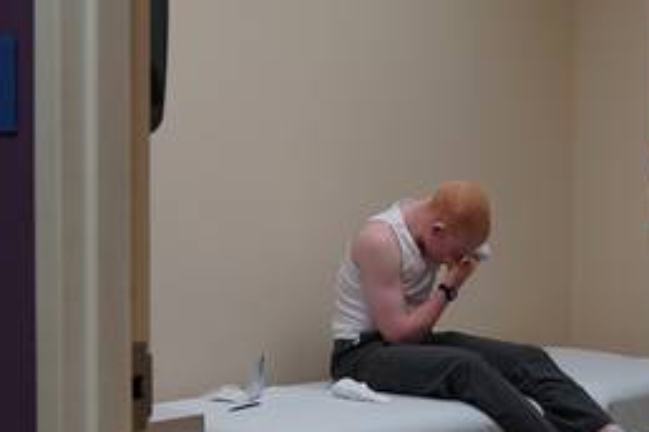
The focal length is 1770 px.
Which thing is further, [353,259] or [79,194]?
[353,259]

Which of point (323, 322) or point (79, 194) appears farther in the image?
point (323, 322)

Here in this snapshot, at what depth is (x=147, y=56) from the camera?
2226 mm

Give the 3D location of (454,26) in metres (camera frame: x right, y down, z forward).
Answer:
(0.40, -0.59, 5.53)

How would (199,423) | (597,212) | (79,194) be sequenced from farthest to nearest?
(597,212) > (199,423) > (79,194)

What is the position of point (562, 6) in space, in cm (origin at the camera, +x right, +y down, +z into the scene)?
(80, -71, 599)

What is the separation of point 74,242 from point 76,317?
0.30ft

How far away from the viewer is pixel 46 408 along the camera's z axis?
7.05ft

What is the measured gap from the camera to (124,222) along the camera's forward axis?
2.17m

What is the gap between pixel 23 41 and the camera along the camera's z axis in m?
2.17

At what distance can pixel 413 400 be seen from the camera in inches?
181

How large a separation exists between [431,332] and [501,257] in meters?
0.84

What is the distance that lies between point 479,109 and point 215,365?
4.59 feet

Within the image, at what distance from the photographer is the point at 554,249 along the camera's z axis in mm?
5994

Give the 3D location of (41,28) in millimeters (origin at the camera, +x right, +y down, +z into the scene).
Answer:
(-339, -225, 2130)

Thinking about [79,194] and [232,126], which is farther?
[232,126]

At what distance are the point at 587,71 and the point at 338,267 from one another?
4.54 ft

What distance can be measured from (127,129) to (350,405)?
242 centimetres

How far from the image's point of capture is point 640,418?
16.3 ft

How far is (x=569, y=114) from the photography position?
6044 millimetres

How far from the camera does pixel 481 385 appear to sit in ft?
14.9

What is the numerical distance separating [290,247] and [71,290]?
9.31 ft

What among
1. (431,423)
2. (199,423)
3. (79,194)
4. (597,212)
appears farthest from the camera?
(597,212)
